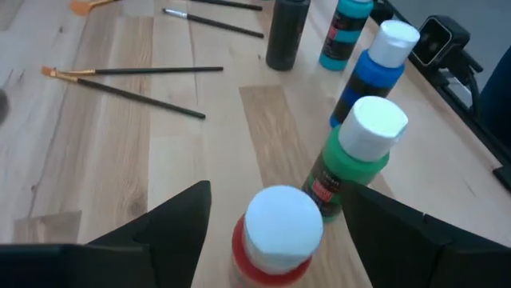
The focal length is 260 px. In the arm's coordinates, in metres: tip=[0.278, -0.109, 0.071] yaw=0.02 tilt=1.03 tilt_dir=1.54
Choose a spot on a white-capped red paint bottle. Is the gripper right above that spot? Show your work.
White-capped red paint bottle: pixel (275, 235)
Where the gripper would land: (262, 253)
Gap right in the image: about -0.004 m
Gap up in the image: about -0.023 m (as if seen from straight overhead; perspective puts the point's pixel above the landing spot)
Image right, in the arm's axes = (cos(yaw), sin(yaw)) = (cos(0.02), sin(0.02)) = (1.000, 0.020)
Image up, in the arm's axes = (-sin(yaw), cos(yaw)) = (-0.020, 1.000)
Move = gap right * image right + gap up * image up = -0.004 * (1.000, 0.020) + (-0.023) * (-0.020, 1.000) = (-0.004, -0.023) m
Goal = tip + move = (0.278, -0.109) + (-0.004, -0.023) = (0.274, -0.132) m
Distance to move = sqrt((-0.004)^2 + (-0.023)^2) = 0.023 m
Lined up (within 0.02 m)? 0.023 >= 0.02, so no
